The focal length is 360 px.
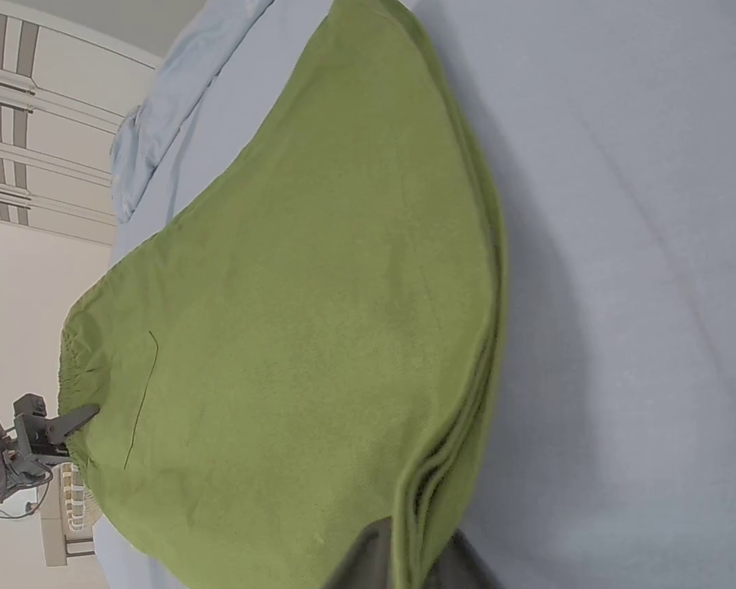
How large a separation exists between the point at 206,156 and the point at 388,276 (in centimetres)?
31.9

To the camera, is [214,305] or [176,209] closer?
[214,305]

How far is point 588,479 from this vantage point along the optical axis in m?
0.062

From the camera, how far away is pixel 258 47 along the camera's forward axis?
1.104 ft

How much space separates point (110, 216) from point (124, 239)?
1290 millimetres

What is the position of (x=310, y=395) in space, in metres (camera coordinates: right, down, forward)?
(-0.020, 0.035, 0.122)

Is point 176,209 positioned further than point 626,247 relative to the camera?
Yes

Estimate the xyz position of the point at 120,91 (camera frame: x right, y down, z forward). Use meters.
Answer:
(-0.866, -0.723, 1.043)

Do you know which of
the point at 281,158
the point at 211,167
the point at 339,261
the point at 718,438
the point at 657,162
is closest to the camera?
the point at 718,438

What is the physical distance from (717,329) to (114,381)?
16.94 inches

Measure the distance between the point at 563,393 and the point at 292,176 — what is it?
149 millimetres

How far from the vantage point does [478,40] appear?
11.6 centimetres

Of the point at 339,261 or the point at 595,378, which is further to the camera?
the point at 339,261

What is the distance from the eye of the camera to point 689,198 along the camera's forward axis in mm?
60

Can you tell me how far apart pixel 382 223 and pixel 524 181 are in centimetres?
4.7

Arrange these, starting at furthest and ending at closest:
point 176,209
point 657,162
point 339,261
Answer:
point 176,209 → point 339,261 → point 657,162

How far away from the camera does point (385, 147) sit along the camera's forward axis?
12.5 centimetres

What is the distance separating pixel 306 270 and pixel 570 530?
0.123m

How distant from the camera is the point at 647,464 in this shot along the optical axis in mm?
54

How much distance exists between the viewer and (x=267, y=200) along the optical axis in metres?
0.181

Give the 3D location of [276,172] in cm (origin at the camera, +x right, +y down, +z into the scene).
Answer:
(-4.8, -6.3, 18.1)

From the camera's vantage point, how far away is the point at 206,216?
235 millimetres

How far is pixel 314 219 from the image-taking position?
0.486 feet
